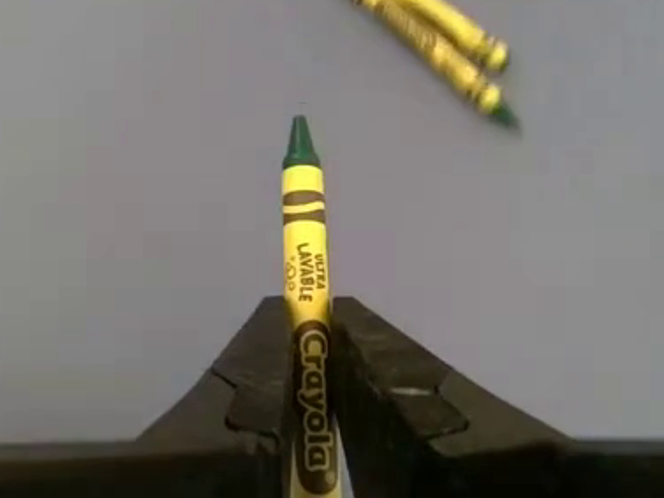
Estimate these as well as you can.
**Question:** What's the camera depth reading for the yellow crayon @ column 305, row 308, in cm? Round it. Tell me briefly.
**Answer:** Somewhere near 10 centimeters.

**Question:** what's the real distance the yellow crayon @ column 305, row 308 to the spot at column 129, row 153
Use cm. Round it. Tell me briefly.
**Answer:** Close to 14 centimeters.

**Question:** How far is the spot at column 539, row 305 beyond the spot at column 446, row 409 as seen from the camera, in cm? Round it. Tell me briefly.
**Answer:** By about 16 centimeters.

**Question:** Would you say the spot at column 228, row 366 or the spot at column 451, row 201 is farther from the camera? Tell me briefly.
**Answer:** The farther one is the spot at column 451, row 201.

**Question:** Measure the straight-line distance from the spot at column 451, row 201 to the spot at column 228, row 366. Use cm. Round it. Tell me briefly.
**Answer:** My estimate is 17 centimeters.

